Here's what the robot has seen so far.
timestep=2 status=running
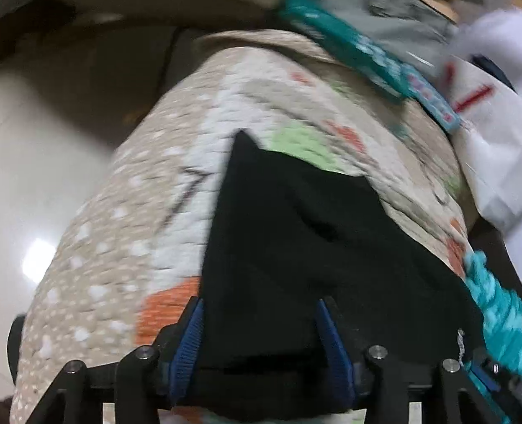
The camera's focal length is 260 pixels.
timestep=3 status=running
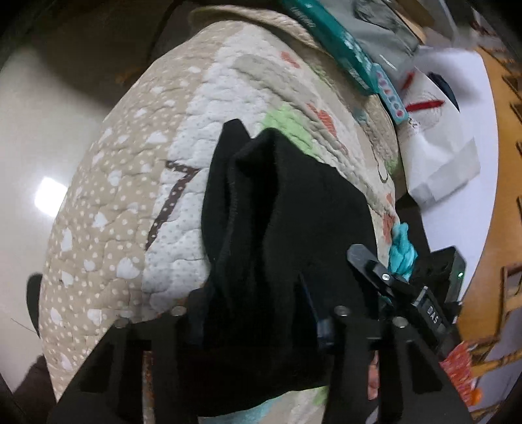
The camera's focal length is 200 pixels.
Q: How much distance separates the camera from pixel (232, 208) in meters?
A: 0.123
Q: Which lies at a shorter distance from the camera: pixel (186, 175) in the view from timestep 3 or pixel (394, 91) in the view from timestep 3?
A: pixel (186, 175) in the view from timestep 3
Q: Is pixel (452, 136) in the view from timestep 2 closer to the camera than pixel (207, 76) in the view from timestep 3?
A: No
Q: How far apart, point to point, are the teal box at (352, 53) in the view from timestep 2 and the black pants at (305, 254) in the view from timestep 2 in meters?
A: 0.453
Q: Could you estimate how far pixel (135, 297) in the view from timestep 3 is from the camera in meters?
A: 0.097
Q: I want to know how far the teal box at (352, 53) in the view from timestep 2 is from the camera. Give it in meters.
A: 0.428
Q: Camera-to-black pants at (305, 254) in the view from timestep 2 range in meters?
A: 0.190
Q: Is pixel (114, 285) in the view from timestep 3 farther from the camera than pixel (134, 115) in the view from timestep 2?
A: No
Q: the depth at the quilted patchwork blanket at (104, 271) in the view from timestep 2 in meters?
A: 0.149
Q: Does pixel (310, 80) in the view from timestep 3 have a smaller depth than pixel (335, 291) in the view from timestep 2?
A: No
